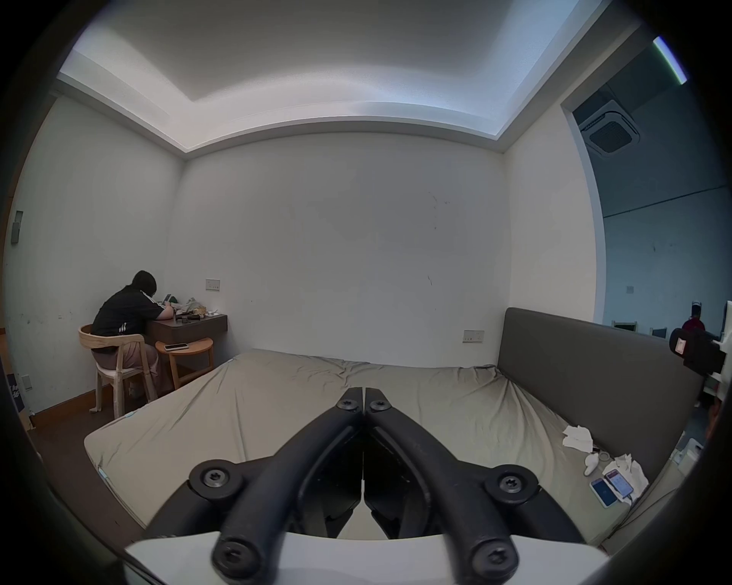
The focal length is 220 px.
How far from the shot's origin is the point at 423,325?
1530 mm

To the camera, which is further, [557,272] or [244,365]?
[244,365]

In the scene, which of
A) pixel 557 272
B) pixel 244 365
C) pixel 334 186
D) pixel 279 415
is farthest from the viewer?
pixel 334 186

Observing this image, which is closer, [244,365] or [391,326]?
[244,365]

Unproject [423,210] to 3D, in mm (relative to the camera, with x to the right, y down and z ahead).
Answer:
(422, -613, 1499)

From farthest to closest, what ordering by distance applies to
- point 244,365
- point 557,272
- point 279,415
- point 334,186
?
point 334,186 → point 244,365 → point 557,272 → point 279,415

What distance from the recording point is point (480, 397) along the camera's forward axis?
103.9cm

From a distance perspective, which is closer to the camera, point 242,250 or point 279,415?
point 279,415

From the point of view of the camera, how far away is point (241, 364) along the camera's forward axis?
125.3 centimetres

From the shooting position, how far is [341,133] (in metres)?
1.510

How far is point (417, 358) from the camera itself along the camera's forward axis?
5.057ft

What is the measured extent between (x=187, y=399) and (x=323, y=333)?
40.55 inches

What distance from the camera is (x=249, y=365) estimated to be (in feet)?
4.138

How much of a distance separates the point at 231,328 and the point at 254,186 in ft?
4.071

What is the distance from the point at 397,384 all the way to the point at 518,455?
799 mm

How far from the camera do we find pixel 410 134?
1.467 m

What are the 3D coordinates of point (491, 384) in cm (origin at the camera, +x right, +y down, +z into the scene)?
(81.5, 59.7, 118.6)

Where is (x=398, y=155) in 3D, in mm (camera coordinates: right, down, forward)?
(254, -1102, 1493)

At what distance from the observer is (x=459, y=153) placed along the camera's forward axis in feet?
4.799

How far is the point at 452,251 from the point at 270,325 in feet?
4.912

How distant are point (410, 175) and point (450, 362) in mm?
1469

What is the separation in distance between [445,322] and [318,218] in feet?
4.008

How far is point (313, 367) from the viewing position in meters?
1.381
